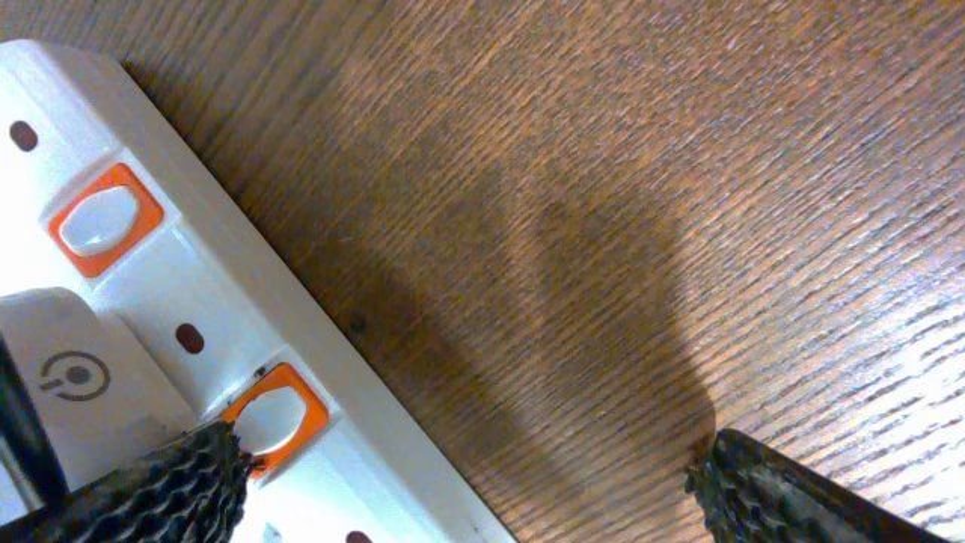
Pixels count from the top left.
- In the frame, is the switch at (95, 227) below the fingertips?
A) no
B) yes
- A) no
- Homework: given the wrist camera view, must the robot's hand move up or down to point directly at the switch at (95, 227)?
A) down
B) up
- B) up
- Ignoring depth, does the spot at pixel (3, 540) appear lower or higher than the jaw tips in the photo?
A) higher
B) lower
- B) lower
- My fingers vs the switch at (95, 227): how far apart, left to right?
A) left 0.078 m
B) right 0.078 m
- A) left 0.078 m
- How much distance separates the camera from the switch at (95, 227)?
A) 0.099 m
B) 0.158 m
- A) 0.099 m
